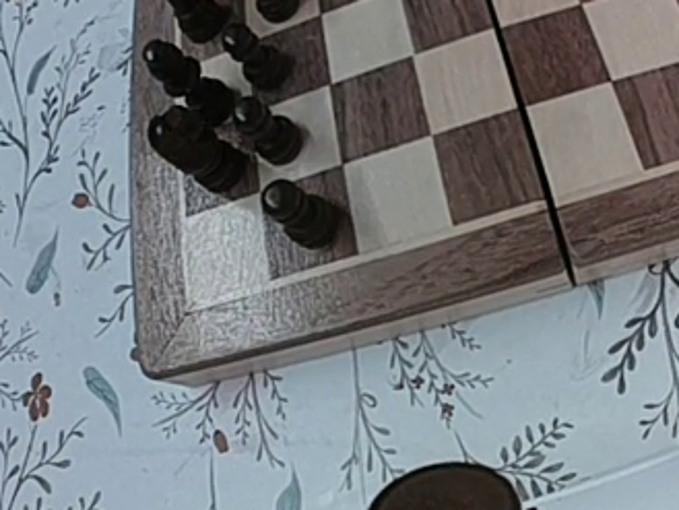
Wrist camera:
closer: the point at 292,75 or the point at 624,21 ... point at 624,21
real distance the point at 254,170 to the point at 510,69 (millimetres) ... 90
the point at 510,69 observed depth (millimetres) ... 208
